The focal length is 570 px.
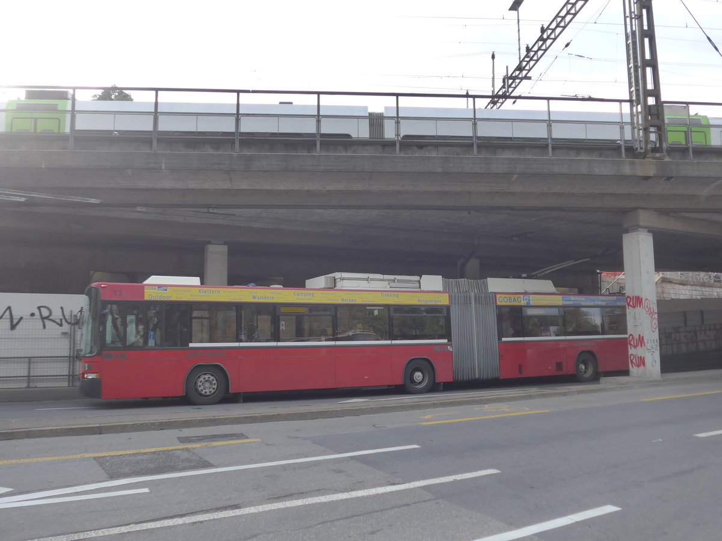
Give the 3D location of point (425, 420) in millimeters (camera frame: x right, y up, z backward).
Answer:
(1223, -2838, -10773)

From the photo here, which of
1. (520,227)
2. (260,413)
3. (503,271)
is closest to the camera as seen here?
(260,413)

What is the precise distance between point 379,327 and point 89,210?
466 inches

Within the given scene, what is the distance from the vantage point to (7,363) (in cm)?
1720

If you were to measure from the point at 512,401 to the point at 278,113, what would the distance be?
10.7 metres

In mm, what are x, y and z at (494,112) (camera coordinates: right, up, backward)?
(4311, 5129, -18438)

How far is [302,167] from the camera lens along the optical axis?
16.4 metres

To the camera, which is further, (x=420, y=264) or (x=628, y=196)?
(x=420, y=264)

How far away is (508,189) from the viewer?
18.0 metres

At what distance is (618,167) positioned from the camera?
688 inches

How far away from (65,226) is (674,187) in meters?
22.1

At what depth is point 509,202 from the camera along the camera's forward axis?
739 inches

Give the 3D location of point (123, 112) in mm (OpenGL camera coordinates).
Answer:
(-7059, 4703, -16906)

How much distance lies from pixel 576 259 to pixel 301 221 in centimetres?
1645

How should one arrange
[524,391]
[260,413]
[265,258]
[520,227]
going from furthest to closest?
1. [265,258]
2. [520,227]
3. [524,391]
4. [260,413]

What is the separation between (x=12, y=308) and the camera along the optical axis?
700 inches

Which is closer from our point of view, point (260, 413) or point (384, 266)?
point (260, 413)

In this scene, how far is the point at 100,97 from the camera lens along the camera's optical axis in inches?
1709

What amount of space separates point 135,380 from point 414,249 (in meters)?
16.8

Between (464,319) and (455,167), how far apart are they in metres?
4.54

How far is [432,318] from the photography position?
16766 millimetres

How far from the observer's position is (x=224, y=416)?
10.4 metres
